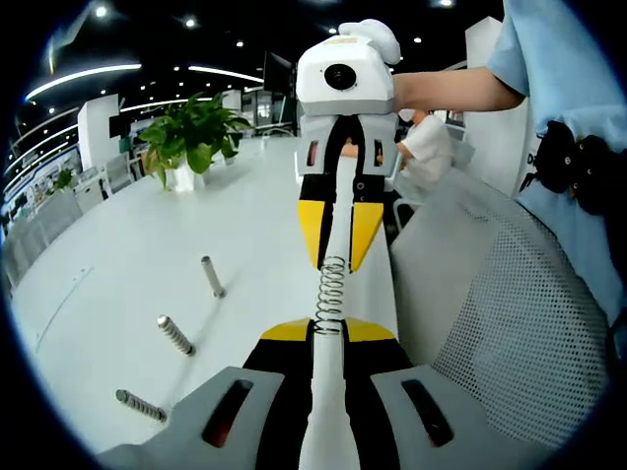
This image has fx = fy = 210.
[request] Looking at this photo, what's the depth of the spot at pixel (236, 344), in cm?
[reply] The spot at pixel (236, 344) sits about 18.2cm away.
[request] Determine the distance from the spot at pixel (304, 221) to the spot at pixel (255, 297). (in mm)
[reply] Roughly 139mm in a straight line.
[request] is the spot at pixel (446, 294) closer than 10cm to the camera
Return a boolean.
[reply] false
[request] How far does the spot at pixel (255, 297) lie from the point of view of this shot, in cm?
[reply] That's 23.9cm.
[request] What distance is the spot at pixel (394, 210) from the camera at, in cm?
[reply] The depth is 88.9cm.
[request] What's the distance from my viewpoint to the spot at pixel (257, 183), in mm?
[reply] It's 588mm away.
